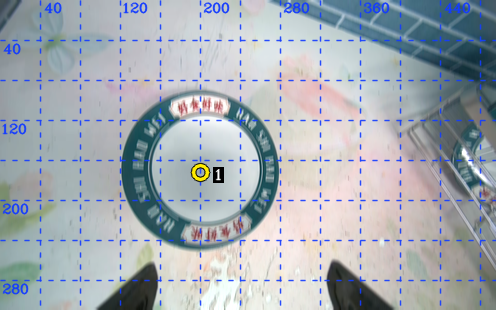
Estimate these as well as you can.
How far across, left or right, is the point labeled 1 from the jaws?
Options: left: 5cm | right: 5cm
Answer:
left: 5cm
